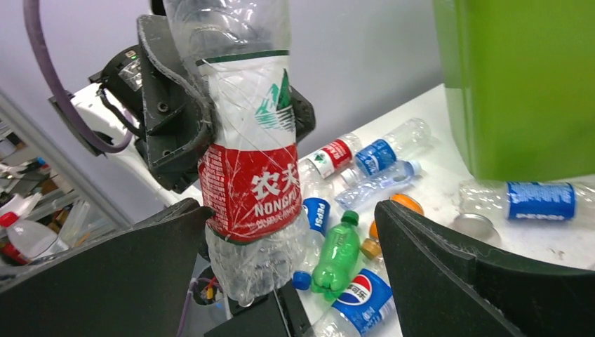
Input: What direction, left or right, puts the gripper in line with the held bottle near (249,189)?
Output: Left
